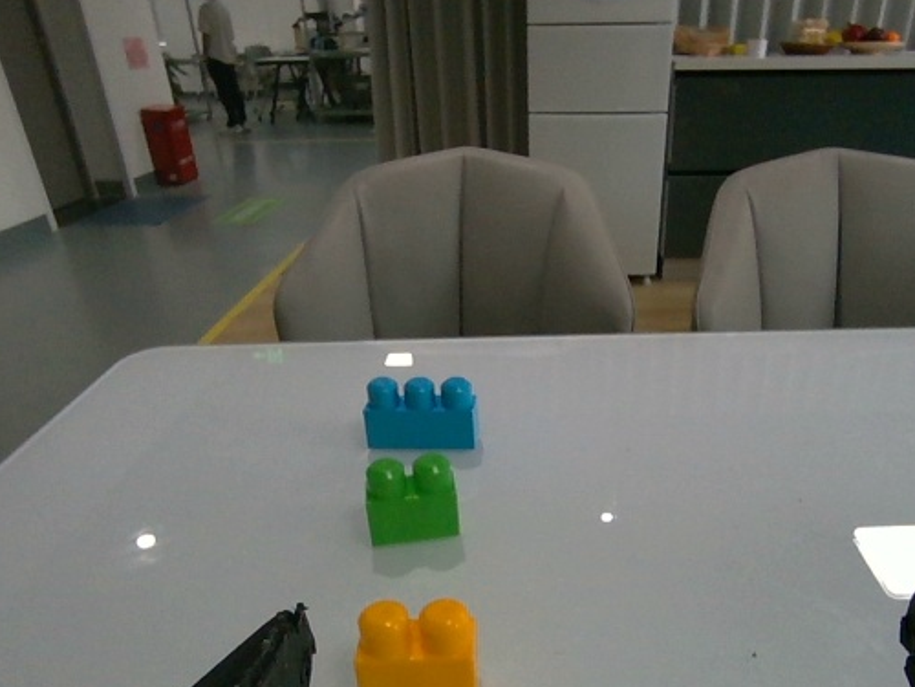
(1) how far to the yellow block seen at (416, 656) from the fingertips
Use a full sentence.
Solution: The Euclidean distance from the gripper fingertips to the yellow block seen at (416, 656) is 29.7 cm.
